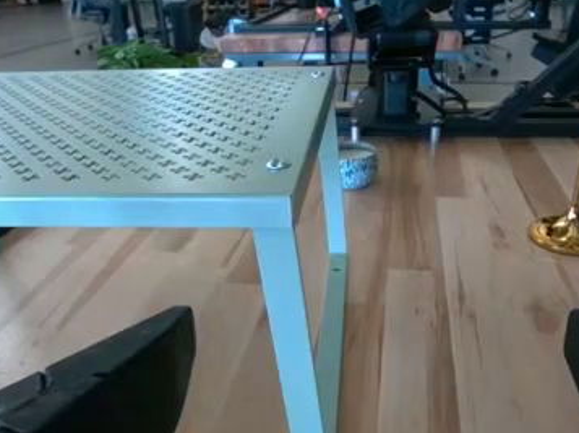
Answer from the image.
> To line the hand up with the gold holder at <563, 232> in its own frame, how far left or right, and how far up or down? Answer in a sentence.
The sideways and vertical offset from the gripper's axis to the gold holder at <563, 232> is 18.4 cm right and 8.2 cm down.
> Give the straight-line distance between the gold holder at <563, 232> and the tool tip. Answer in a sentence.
From the end effector fingertips to the gold holder at <563, 232> it is 38.8 cm.
